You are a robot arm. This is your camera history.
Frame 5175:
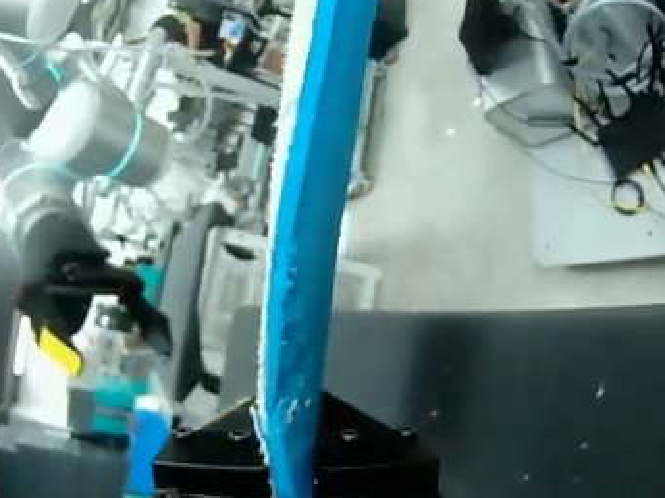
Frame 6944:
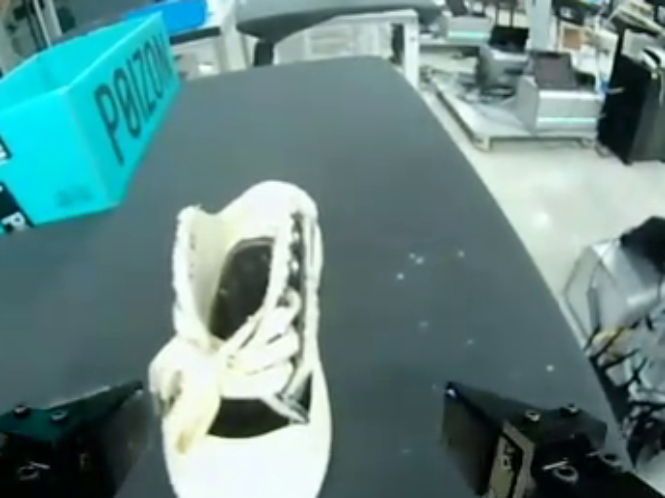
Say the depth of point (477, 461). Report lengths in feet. 0.3
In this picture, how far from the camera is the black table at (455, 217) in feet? 1.2
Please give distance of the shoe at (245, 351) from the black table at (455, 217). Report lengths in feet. 0.8
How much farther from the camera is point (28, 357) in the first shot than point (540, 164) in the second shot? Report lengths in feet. 7.3
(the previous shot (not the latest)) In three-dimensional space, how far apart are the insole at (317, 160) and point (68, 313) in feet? 1.2
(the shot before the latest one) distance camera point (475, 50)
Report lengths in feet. 2.6
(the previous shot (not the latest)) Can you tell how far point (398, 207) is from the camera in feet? 5.5
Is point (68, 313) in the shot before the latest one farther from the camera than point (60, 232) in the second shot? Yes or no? No.
